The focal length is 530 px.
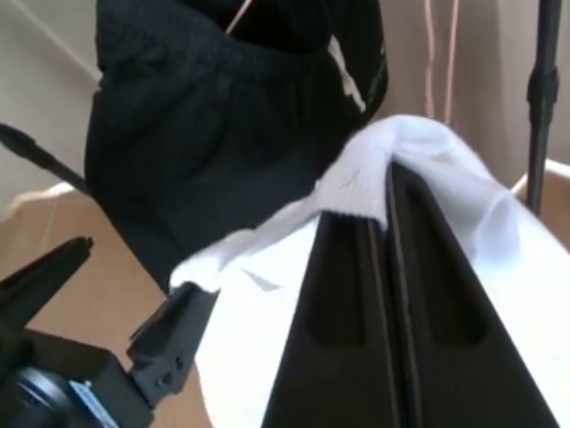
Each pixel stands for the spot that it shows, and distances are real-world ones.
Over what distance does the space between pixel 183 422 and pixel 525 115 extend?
112.7cm

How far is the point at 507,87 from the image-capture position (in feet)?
3.11

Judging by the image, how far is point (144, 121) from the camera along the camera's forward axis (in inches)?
18.91

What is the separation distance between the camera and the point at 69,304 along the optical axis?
1771mm

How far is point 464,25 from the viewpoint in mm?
832

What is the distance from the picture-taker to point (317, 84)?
558 millimetres

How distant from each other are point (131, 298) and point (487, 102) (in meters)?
1.21

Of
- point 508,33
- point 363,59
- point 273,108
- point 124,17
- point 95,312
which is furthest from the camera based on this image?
point 95,312

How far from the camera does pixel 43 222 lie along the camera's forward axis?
196.7cm

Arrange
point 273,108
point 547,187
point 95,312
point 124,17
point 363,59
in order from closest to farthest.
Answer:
point 124,17
point 273,108
point 363,59
point 547,187
point 95,312

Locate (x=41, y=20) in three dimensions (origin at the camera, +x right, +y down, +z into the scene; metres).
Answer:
(-0.427, -0.344, 0.971)

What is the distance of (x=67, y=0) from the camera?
91.0cm

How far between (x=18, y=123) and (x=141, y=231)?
97.5 centimetres

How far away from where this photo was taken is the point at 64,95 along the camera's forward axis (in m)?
1.20

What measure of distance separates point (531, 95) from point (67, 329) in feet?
5.16

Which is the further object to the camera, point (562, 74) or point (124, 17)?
point (562, 74)

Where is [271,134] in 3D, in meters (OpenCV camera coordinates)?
(-0.011, -0.080, 0.534)

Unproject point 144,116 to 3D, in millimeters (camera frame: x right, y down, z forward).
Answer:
(-122, -86, 478)

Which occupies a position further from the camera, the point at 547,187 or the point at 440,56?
the point at 547,187

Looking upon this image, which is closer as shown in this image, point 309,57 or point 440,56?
point 309,57

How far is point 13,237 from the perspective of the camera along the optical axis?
198.6cm

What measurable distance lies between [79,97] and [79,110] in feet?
0.20

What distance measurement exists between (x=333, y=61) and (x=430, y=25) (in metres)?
0.39
